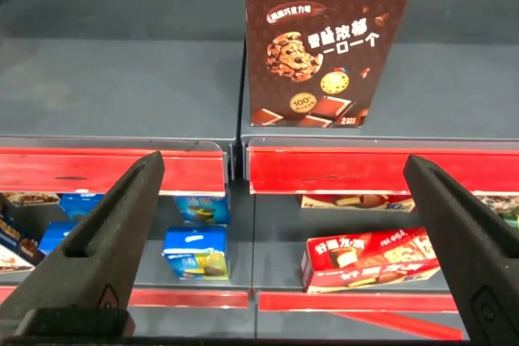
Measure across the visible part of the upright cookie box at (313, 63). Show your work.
Actual span ≈ 9.1 cm
Edges: (247, 63), (384, 63)
Span in pixels = 384 - 247 = 137 px
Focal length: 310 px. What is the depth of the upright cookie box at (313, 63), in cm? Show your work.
Depth = focal length · actual span / span in pixels = 310 · 9.1 / 137 = 20.6 cm
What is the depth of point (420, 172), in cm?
11.3
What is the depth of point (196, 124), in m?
0.269
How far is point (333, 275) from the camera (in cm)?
49.9
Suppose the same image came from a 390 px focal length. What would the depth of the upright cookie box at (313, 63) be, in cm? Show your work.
Depth = focal length · actual span / span in pixels = 390 · 9.1 / 137 = 25.9 cm
